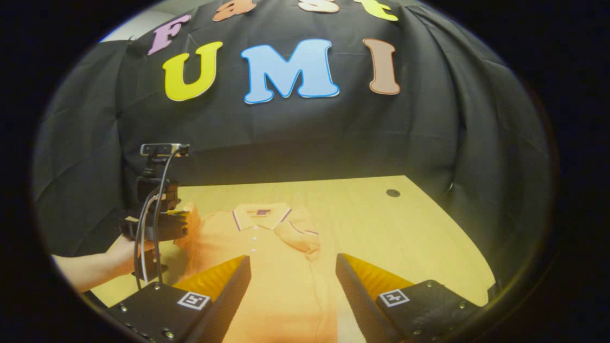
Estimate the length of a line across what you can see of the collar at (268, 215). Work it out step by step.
True size ~ 15.5 cm
Opposite edges: (234, 217), (287, 215)
Size in the image = sqrt((287 - 234)**2 + (217 - 215)**2) = 53 px
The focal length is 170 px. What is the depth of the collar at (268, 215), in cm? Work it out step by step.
Distance from the camera = focal length * true size / size in the image = 170 * 15.5 / 53 = 49.7 cm
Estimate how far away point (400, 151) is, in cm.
62.1
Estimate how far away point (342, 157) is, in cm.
65.4
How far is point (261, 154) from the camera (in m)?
0.66
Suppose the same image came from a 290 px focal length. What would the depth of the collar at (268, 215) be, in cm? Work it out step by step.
Distance from the camera = focal length * true size / size in the image = 290 * 15.5 / 53 = 84.8 cm
